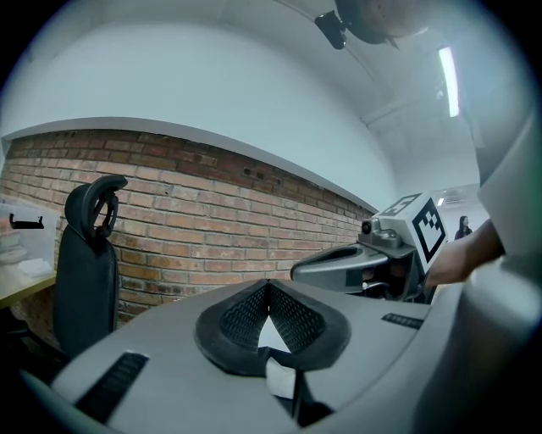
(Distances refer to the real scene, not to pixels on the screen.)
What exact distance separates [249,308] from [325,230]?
912 mm

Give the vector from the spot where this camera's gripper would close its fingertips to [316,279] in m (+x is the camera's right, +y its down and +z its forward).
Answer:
(0.040, 0.011, 0.011)

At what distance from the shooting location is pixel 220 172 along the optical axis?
1.842ft

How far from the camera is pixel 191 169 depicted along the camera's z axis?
1.632 feet

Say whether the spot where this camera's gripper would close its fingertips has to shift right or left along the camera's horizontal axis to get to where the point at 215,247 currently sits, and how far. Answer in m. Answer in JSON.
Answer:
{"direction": "left", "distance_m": 0.247}

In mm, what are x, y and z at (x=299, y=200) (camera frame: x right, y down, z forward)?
(182, -104, 780)

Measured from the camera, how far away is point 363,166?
1084 mm

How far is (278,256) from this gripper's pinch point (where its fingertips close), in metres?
0.591

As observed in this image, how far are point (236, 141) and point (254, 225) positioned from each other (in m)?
0.390

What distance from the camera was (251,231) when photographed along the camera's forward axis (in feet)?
2.023

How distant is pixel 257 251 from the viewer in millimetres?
622

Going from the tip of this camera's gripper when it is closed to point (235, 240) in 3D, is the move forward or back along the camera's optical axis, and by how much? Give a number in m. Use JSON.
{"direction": "forward", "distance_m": 0.462}

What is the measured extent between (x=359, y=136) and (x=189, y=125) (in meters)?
1.663

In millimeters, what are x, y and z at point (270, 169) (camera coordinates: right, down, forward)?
(2, -267, 695)

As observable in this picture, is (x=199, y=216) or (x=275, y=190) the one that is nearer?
(x=199, y=216)

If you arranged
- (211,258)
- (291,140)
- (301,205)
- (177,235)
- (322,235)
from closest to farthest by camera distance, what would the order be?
1. (177,235)
2. (211,258)
3. (291,140)
4. (301,205)
5. (322,235)

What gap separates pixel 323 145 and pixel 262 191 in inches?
21.16

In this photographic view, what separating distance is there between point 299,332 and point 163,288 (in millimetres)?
617

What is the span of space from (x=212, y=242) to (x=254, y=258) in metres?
0.219

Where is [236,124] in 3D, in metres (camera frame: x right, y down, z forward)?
(-0.143, -0.400, 0.468)

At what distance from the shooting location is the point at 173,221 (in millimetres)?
450

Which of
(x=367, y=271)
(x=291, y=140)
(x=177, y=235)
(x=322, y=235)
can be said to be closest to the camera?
(x=367, y=271)

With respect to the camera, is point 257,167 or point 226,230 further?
point 257,167

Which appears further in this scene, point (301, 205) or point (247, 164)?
point (301, 205)

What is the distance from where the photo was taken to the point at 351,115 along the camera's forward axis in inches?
45.78

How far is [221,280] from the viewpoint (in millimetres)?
525

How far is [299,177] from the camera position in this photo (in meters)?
0.797
